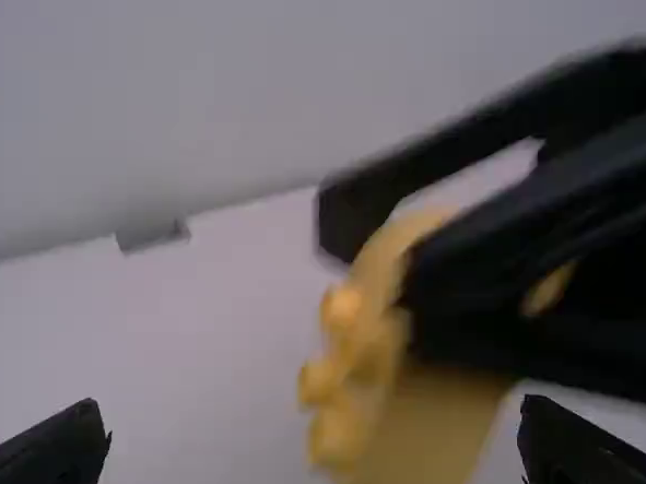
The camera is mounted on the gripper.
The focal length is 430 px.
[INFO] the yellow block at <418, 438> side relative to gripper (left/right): right
